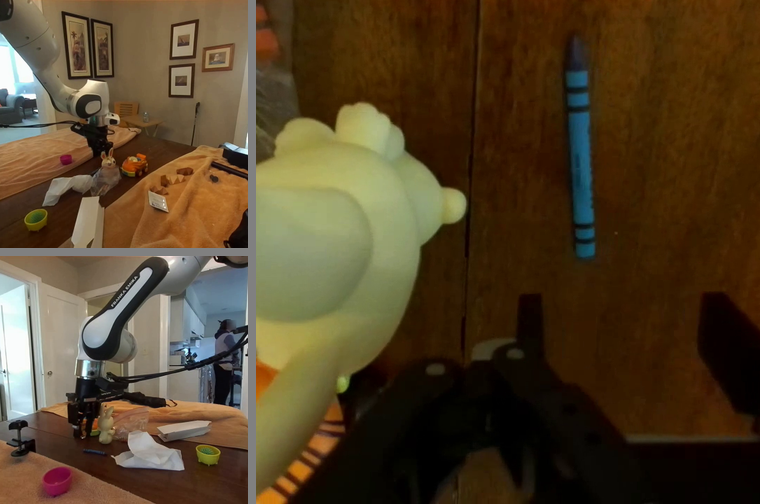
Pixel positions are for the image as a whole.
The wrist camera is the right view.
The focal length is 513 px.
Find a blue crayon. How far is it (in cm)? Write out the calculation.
Position in the image: (581, 154)
Endpoints: (574, 37), (584, 259)
Size in pixels = sqrt((584 - 574)^2 + (259 - 37)^2) = 222 px
Physical size ≈ 8.6 cm
Depth = focal length * physical size / size in pixels = 513 * 8.6 / 222 = 19.9 cm
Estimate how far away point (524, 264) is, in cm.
21.9
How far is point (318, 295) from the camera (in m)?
0.109
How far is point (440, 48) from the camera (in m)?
0.179
